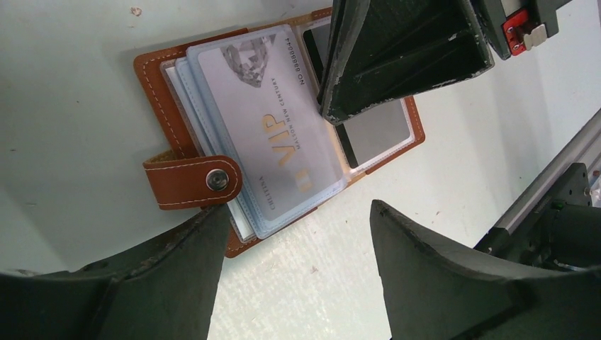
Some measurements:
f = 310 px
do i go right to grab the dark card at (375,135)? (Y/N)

Y

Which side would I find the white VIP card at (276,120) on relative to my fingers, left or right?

left

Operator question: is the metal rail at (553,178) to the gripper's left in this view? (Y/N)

N

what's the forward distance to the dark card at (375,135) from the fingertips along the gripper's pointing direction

roughly 6.0 cm

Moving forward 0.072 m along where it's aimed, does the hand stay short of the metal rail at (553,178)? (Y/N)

Y

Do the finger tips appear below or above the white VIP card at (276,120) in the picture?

below

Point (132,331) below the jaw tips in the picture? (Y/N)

Y

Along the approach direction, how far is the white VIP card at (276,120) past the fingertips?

roughly 3.7 cm

